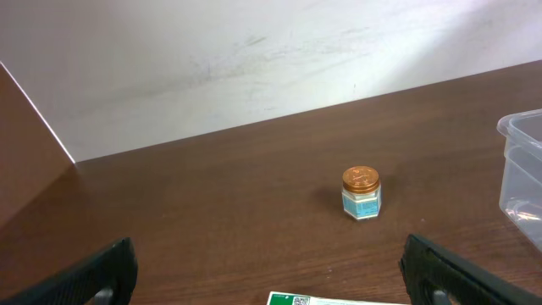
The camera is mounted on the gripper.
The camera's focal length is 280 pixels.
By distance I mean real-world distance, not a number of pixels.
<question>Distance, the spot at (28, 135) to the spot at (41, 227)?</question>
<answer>24 cm</answer>
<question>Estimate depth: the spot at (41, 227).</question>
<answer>46 cm</answer>
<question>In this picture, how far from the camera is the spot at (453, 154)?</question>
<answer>38 cm</answer>
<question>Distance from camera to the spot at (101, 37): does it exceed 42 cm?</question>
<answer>yes</answer>
